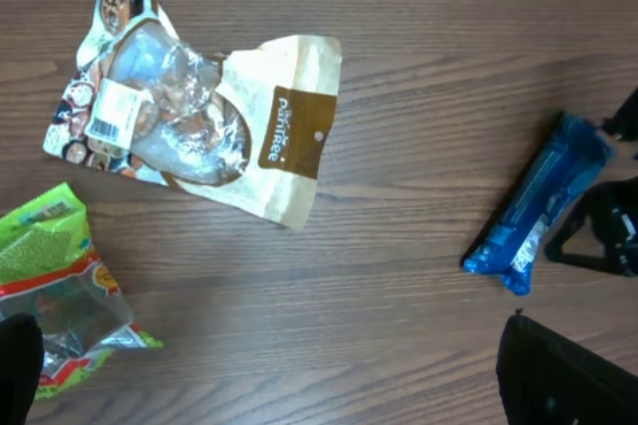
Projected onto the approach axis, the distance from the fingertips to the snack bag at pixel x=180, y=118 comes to 0.269m.
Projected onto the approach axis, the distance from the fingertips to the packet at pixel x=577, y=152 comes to 0.313m.
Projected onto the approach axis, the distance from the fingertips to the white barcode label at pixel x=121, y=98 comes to 0.264m.
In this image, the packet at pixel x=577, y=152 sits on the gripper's right.
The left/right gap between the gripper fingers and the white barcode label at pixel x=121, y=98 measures 0.112m left.
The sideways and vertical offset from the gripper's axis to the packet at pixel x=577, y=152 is 0.297m right and 0.079m down.
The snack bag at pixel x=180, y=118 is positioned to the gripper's left.
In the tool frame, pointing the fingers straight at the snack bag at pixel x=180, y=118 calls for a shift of 0.068m left and 0.034m down.
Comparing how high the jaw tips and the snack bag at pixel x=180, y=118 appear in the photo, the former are lower.
